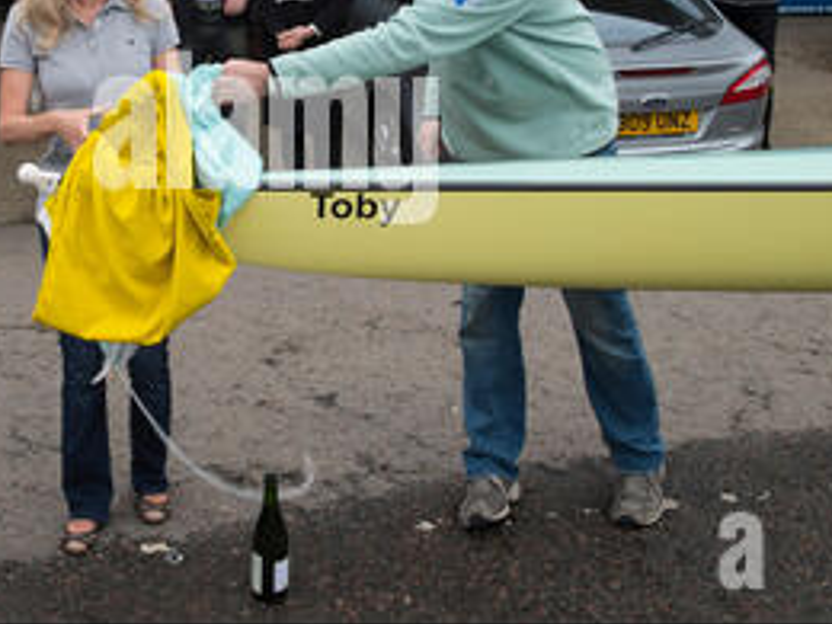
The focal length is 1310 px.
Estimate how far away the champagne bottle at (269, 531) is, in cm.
329.7
